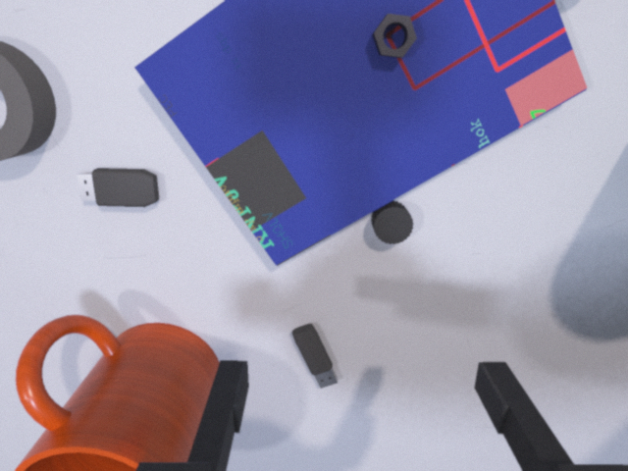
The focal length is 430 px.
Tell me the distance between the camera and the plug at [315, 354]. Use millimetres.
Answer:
258
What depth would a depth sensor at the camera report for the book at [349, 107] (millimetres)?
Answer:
200
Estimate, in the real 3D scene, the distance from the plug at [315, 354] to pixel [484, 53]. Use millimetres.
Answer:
184
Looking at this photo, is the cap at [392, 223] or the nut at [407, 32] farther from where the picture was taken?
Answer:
cap
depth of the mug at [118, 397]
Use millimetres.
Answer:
200
